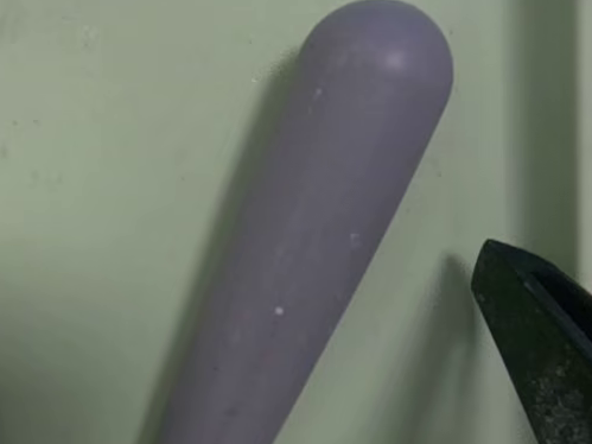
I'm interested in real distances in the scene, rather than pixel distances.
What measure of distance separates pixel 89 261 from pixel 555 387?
0.076 metres

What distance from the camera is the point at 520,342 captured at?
11.7cm

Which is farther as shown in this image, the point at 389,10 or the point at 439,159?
the point at 439,159

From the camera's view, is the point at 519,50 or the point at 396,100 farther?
the point at 519,50

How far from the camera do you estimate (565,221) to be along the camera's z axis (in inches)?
5.63

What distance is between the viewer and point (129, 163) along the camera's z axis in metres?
0.132

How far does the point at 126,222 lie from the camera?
13.3cm

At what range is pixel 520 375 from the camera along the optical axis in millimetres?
117

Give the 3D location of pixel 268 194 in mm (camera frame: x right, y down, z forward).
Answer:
(-5, -4, 120)

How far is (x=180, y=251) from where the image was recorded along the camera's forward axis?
13.5 centimetres

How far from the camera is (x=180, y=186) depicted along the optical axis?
0.439 feet

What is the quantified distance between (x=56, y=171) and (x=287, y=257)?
0.044m

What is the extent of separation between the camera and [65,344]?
0.439 ft

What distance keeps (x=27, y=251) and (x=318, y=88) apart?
0.058 m

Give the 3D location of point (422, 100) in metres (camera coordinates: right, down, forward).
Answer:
(0.018, -0.017, 0.120)

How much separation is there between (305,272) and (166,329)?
32mm
